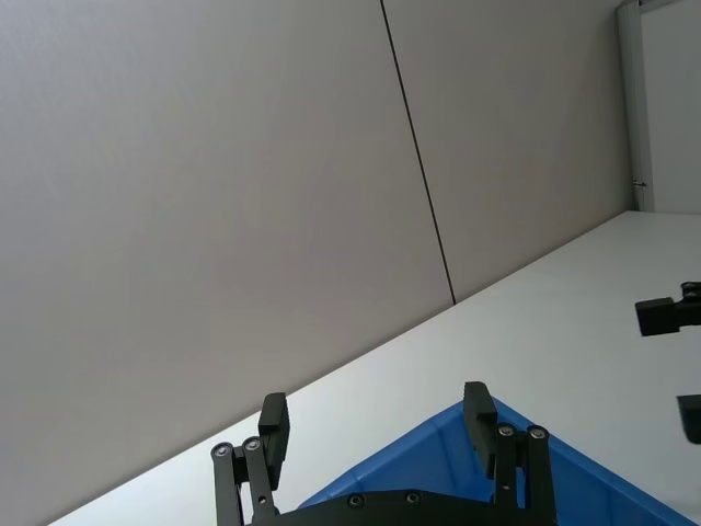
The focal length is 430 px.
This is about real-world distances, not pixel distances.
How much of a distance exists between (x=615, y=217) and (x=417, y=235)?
428mm

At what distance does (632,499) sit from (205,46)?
52.8cm

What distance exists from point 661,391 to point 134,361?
1.726 feet

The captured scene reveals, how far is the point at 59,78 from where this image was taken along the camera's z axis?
1.343ft

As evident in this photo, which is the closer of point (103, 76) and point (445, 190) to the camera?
point (103, 76)

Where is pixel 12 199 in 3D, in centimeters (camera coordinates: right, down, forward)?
(-32.2, -5.3, 40.5)

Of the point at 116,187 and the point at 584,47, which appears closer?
the point at 116,187

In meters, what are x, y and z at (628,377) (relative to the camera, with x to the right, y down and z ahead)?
(0.271, 0.119, 0.420)

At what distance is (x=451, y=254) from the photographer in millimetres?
654

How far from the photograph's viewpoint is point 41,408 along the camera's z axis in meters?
0.431

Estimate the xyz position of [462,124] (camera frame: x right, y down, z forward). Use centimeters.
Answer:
(15.9, -19.0, 62.2)

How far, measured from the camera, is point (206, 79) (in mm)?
468

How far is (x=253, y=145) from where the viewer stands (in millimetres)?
501

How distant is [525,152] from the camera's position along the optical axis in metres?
0.677

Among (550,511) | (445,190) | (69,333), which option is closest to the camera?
(550,511)

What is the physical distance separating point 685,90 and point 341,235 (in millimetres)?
575

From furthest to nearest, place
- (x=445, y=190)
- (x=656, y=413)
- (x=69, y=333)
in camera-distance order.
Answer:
1. (x=445, y=190)
2. (x=69, y=333)
3. (x=656, y=413)

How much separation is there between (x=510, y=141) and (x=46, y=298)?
635 mm

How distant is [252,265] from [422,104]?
0.315 metres

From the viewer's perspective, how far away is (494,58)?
62.2 cm

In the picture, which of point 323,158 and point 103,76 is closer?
point 103,76

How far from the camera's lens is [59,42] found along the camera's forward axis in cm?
40.6

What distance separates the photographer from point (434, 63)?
58.6 centimetres
